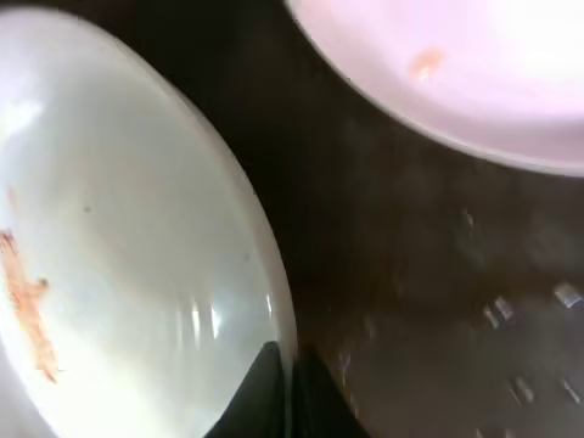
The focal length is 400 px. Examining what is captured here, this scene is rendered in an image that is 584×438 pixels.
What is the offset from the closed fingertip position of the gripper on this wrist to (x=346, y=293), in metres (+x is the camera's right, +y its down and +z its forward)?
(0.020, -0.008, 0.043)

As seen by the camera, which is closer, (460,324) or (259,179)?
(460,324)

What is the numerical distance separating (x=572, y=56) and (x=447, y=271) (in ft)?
0.23

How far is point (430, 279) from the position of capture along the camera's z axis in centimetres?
12.7

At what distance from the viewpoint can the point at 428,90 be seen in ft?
0.39

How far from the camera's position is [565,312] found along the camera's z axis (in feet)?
0.38

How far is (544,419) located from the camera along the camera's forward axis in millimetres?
119

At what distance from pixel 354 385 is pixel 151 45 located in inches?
5.99

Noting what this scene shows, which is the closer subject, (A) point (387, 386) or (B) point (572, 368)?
(B) point (572, 368)

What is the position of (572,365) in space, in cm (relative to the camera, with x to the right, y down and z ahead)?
(8.2, 4.3, 11.5)

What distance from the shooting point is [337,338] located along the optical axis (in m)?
0.14

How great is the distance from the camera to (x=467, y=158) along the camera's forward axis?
12.1 cm

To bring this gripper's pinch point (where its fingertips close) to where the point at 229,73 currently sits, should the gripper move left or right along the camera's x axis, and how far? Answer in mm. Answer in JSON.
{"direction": "left", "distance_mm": 22}

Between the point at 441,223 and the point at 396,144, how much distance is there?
0.03m

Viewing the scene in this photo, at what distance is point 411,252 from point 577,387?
2.38 inches

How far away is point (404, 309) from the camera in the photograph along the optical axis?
0.430 ft

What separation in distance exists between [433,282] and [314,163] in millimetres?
56

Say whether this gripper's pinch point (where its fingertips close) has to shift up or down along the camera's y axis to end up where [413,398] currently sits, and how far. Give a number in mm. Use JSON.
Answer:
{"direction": "down", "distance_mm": 26}

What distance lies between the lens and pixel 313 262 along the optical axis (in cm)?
14.1

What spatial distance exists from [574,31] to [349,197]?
78 millimetres

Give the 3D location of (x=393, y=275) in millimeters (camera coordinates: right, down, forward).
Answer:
(34, 19, 131)

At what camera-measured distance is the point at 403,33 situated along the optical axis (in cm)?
12.0

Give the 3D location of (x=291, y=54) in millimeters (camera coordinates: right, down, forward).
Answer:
(0, -58, 138)

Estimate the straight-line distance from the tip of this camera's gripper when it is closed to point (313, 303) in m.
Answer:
0.05

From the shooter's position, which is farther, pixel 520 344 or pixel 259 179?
pixel 259 179
